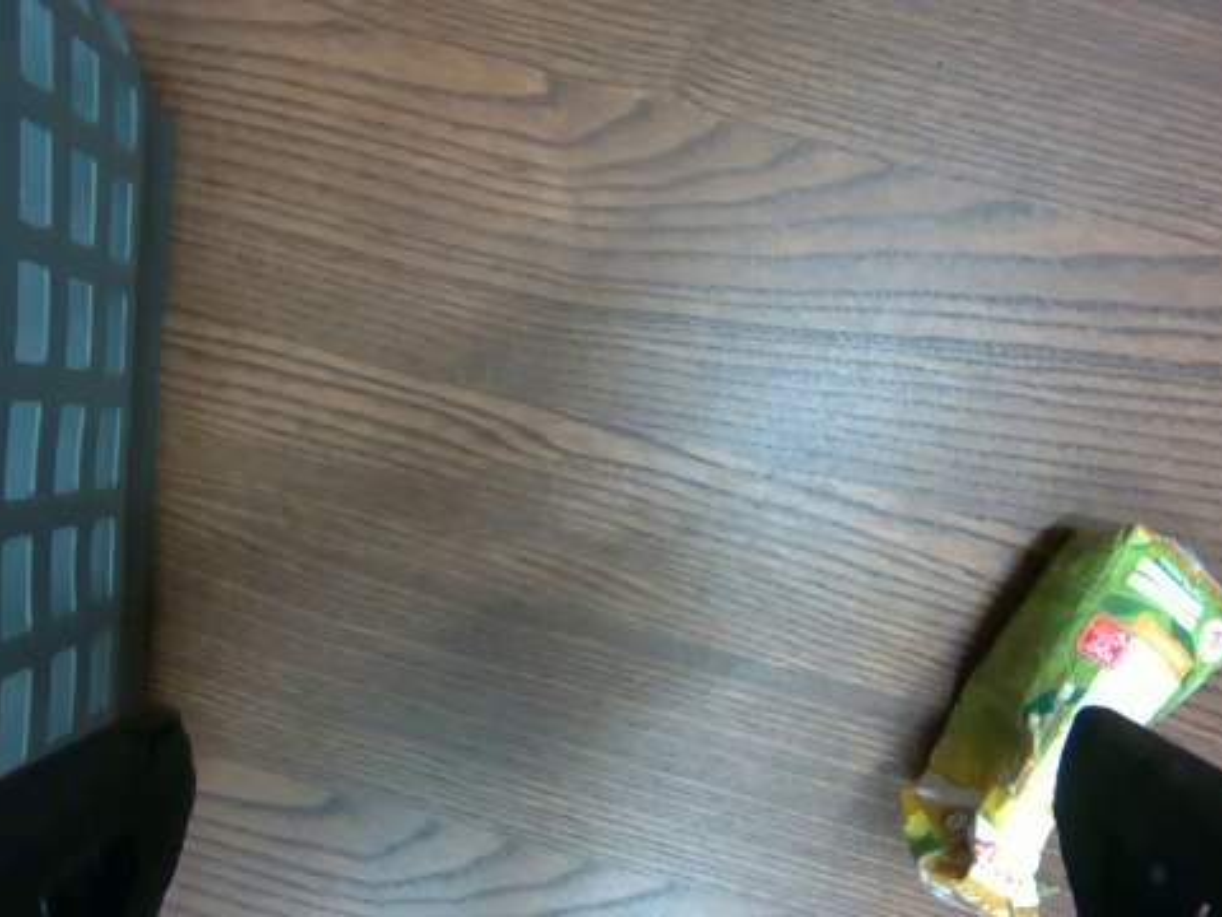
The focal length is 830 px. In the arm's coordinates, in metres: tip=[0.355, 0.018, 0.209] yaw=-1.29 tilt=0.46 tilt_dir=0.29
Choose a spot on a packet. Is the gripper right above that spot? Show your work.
Packet: pixel (1126, 627)
Spot straight below the gripper: (611, 552)
Error right in the picture ≈ 0.167 m
Error up in the picture ≈ -0.018 m
Picture right, in the arm's axes = (cos(yaw), sin(yaw)) = (cos(-1.29), sin(-1.29)) = (0.277, -0.961)
Picture up, in the arm's axes = (-sin(yaw), cos(yaw)) = (0.961, 0.277)
Move = error right · picture right + error up · picture up = 0.167 · (0.277, -0.961) + (-0.018) · (0.961, 0.277) = (0.029, -0.165) m
Goal = tip + move = (0.355, 0.018) + (0.029, -0.165) = (0.384, -0.147) m
Distance to move = √(0.029² + (-0.165)²) = 0.168 m
Lined up (within 0.02 m)? 0.168 ≥ 0.02, so no
